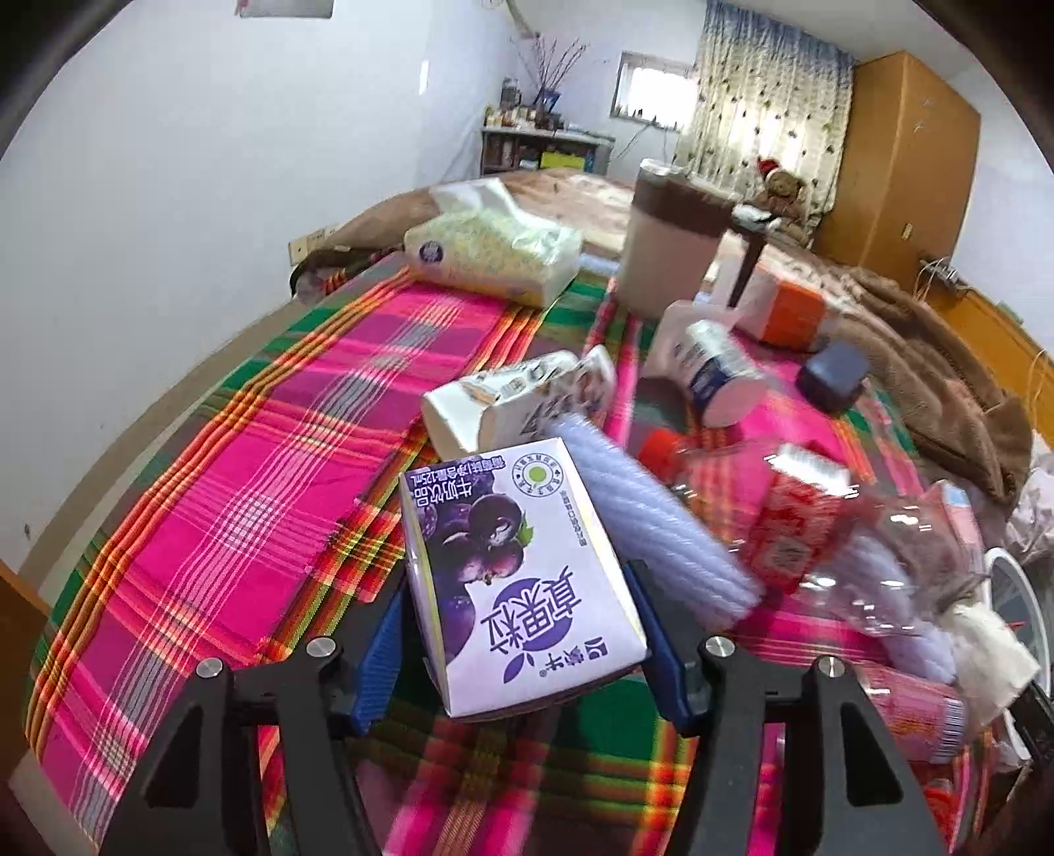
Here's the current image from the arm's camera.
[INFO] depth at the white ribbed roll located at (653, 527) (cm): 14.3
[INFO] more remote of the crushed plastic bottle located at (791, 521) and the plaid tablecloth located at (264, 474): plaid tablecloth
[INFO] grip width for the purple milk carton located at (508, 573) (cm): 5.0
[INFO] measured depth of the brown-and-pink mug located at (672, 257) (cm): 28.5
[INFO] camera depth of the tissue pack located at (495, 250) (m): 0.289
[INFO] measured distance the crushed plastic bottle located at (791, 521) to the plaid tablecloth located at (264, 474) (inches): 9.1
